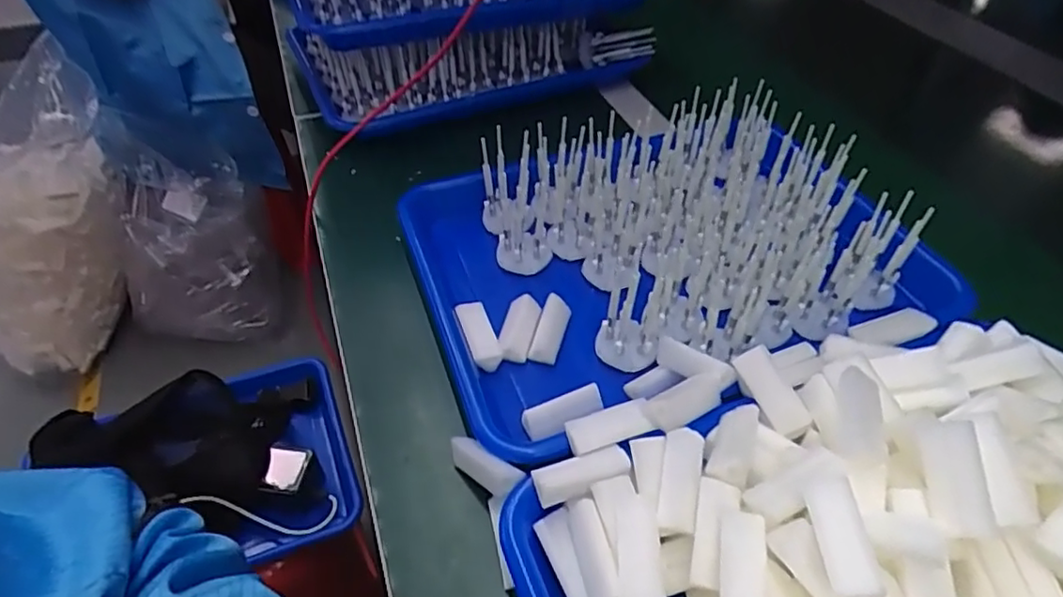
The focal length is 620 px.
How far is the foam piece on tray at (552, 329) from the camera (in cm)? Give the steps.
Endpoints: (561, 298), (539, 363)
True span ~ 4.4 cm
Apparent span = sqrt((561 - 539)**2 + (363 - 298)**2) = 69 px
Depth = focal length * true span / apparent span = 620 * 4.4 / 69 = 39.5 cm
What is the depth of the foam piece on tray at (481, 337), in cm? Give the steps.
Endpoints: (466, 303), (493, 371)
True span ~ 4.6 cm
Apparent span = sqrt((493 - 466)**2 + (371 - 303)**2) = 73 px
Depth = focal length * true span / apparent span = 620 * 4.6 / 73 = 39.1 cm
